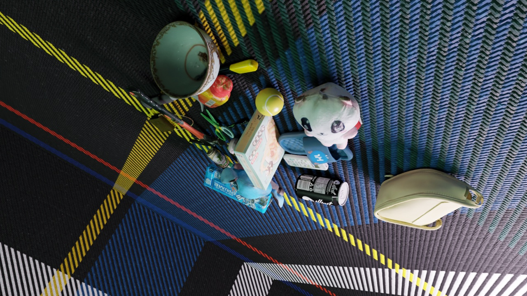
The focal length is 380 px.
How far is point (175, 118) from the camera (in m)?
1.141
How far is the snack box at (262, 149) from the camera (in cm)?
101.2
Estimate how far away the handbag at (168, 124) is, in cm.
125.9
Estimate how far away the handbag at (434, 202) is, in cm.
94.0
